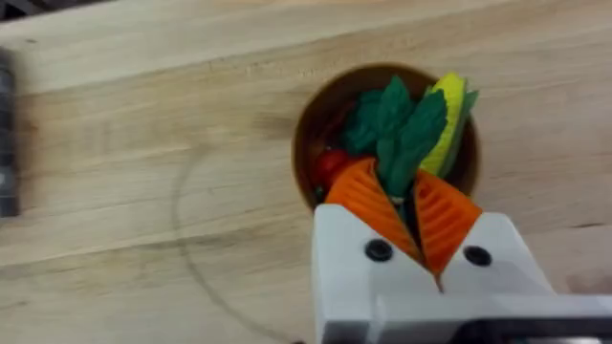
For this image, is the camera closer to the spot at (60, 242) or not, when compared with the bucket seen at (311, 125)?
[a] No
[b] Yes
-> a
